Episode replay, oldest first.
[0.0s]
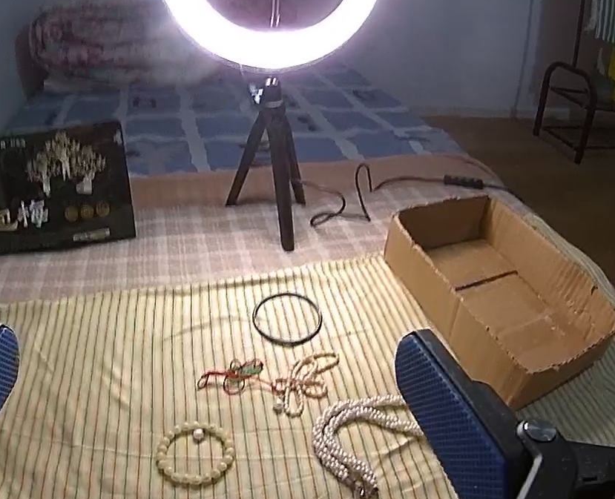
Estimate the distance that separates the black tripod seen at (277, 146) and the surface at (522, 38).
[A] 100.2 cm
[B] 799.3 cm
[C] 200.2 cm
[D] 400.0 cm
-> C
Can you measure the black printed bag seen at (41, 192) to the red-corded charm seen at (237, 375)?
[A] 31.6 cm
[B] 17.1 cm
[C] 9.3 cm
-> A
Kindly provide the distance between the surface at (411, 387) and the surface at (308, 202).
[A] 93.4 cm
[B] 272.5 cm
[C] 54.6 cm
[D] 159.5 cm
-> C
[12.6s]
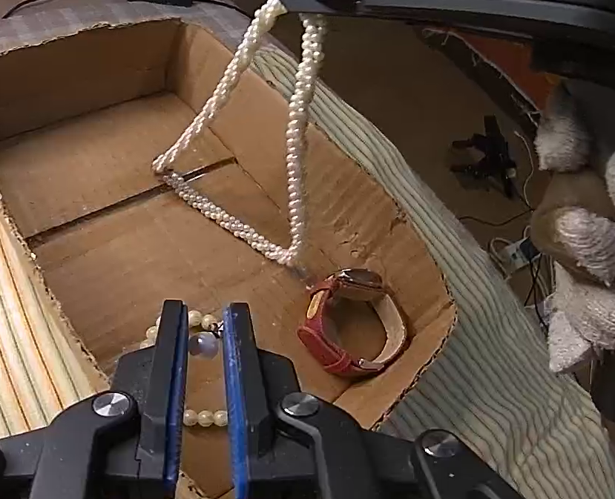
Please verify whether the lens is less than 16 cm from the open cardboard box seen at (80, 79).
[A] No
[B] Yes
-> A
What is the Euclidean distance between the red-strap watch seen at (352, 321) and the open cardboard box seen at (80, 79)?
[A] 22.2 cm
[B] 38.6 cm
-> A
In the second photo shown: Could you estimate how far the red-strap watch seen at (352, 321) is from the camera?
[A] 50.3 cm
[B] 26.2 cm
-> B
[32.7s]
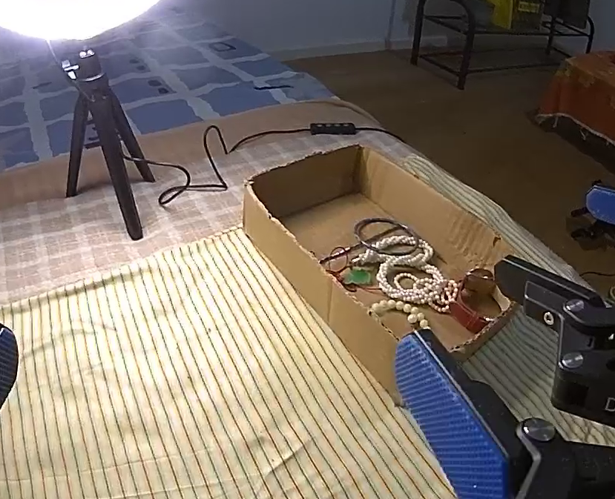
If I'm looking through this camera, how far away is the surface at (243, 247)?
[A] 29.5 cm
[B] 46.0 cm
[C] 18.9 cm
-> B
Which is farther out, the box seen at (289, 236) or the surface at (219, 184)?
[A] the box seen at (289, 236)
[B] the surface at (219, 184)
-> B
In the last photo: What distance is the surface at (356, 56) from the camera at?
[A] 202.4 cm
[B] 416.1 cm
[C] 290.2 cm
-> A
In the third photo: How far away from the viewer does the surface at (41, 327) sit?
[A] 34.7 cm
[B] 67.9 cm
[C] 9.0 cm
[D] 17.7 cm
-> A
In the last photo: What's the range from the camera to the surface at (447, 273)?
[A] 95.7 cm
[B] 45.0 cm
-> B
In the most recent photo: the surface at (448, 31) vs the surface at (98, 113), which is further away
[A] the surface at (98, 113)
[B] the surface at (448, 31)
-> B
